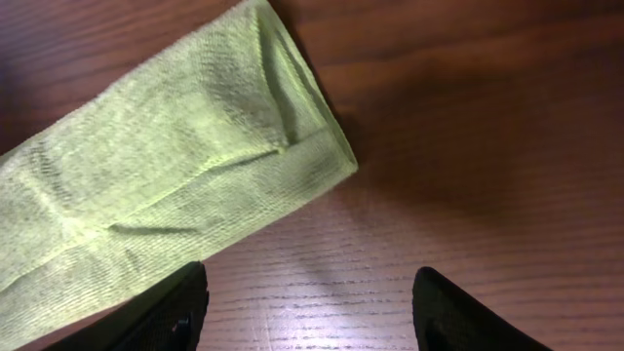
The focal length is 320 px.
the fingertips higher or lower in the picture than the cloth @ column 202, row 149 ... Lower.
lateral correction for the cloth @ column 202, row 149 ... Left.
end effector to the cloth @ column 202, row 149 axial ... 0.077 metres.
